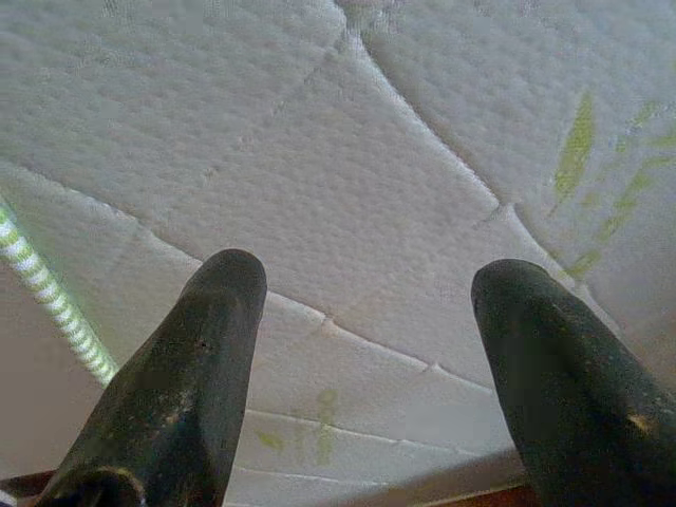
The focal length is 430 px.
closest to lens, pixel [594, 439] or pixel [292, 345]:
Pixel [594, 439].
closest to lens, pixel [387, 352] or pixel [630, 379]:
Pixel [630, 379].
closest to lens, pixel [527, 188] or pixel [456, 50]:
Pixel [456, 50].
Distance (pixel [292, 345], pixel [594, 439]):
220 millimetres.
viewer distance to pixel [299, 174]:
168 millimetres.
3D dist pixel [630, 379] to pixel [299, 174]:
131 millimetres.
measured distance pixel [456, 50] to pixel [527, 188]:
83 millimetres.
